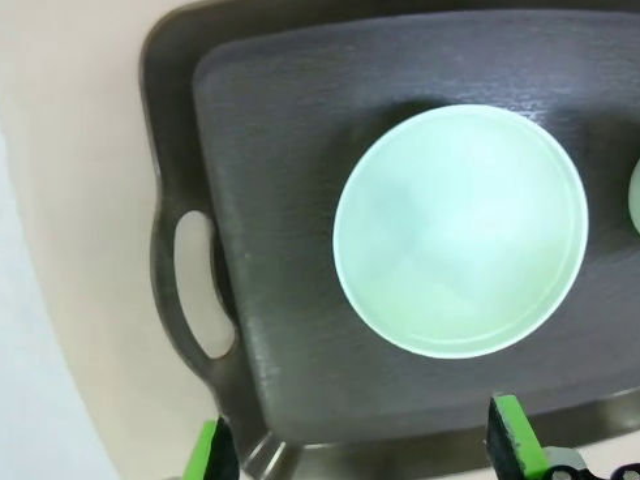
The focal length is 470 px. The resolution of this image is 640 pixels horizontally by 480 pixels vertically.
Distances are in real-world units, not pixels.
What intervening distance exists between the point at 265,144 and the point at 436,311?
0.122 meters

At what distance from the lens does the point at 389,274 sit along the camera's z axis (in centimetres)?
23.7

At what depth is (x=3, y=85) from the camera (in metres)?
0.239

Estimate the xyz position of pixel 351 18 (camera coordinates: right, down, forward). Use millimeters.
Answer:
(15, -110, 219)

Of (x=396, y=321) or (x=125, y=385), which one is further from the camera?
(x=125, y=385)

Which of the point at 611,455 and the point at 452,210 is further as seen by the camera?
the point at 611,455

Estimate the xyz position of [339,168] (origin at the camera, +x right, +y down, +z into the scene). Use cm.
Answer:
(1.0, -3.7, 24.2)

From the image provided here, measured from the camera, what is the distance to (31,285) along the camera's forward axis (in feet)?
0.907

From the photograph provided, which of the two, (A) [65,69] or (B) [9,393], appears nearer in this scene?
(A) [65,69]

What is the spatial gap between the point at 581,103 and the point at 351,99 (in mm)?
127

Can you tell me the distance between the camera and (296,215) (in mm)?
250

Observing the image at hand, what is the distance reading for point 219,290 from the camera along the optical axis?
0.263 metres

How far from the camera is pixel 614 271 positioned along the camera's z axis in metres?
0.250

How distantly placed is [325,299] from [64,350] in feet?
0.614

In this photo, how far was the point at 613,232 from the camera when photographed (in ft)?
0.796

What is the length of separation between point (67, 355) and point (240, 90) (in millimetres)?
214

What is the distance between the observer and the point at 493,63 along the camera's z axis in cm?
22.1
